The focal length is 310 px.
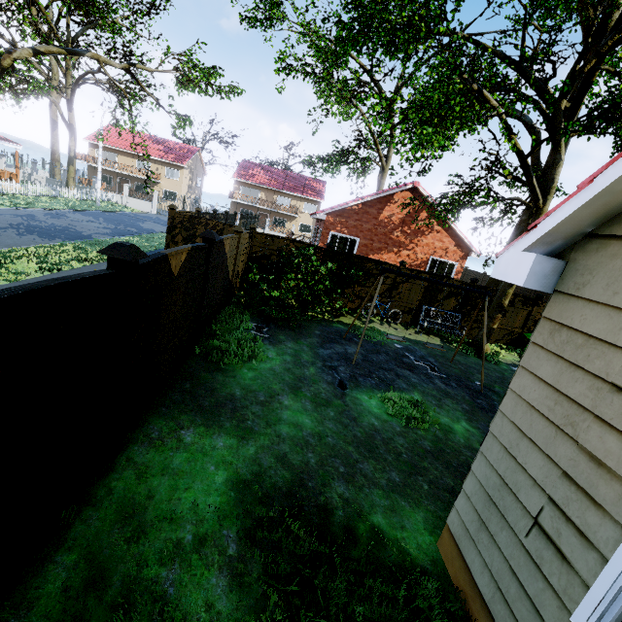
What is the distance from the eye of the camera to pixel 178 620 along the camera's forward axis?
7.88 ft

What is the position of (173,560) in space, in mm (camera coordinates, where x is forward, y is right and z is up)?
(2750, -1216, -2204)

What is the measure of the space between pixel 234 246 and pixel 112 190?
47.4 meters

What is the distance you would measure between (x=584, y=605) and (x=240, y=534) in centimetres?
275

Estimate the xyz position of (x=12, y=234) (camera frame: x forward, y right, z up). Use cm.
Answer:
(1296, -1245, 318)

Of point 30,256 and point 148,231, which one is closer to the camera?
point 30,256

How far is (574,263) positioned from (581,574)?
7.49ft

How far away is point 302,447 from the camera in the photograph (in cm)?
450

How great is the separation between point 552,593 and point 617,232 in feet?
8.87

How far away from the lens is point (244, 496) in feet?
11.6

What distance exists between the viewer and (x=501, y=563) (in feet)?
8.93

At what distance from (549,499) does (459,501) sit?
45.8 inches

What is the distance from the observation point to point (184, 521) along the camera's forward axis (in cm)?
307

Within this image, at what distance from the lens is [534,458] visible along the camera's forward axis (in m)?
2.62

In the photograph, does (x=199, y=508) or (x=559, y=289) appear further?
(x=199, y=508)

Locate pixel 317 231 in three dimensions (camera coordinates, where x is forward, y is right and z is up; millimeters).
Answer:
(24172, 491, 6156)

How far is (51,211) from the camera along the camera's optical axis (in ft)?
68.6

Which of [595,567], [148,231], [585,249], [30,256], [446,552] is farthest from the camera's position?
[148,231]

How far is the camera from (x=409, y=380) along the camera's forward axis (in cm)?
786

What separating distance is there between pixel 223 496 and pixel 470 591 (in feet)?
8.65

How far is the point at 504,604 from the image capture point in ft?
8.55

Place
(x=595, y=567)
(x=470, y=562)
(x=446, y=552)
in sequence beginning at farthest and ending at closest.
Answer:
(x=446, y=552) → (x=470, y=562) → (x=595, y=567)

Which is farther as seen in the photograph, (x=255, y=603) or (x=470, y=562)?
(x=470, y=562)
